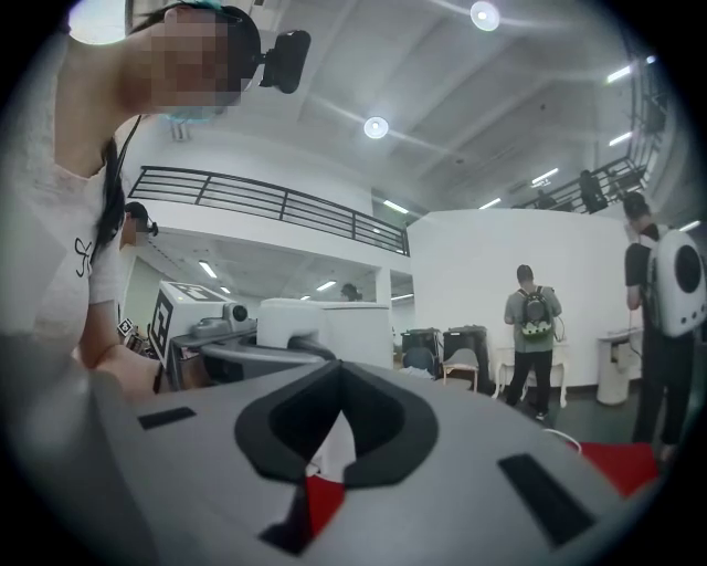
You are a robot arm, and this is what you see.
Camera-to-point column 435, row 216 range, in feet? Answer in JSON. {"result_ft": 9.9}
Give me the depth of point column 224, row 280. I need it in feet. Answer in JSON. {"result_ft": 14.0}
I want to know how far point column 398, row 142 is from the camera. I need it in feet. Answer in JSON. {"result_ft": 10.3}
Estimate the distance between the camera and point column 463, row 187. I need it in feet. Answer in JSON. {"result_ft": 12.9}
Figure out whether point column 225, row 197 or point column 352, row 144 is nearer the camera. Answer in JSON. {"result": "point column 225, row 197"}
